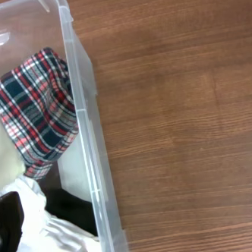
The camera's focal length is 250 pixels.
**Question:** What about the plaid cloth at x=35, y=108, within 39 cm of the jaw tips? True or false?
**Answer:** true

